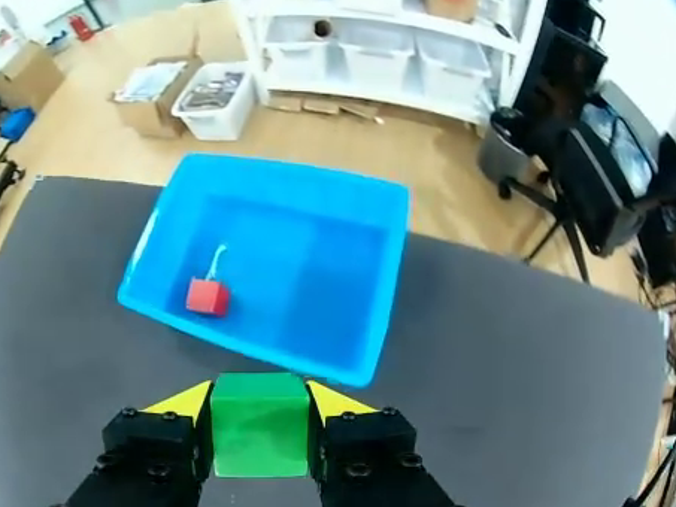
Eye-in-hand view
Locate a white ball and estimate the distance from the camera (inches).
This image doesn't seem to have a white ball in it.

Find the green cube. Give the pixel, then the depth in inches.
[260, 425], 4 in

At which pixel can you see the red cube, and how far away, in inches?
[208, 297], 10 in

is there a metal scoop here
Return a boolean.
false

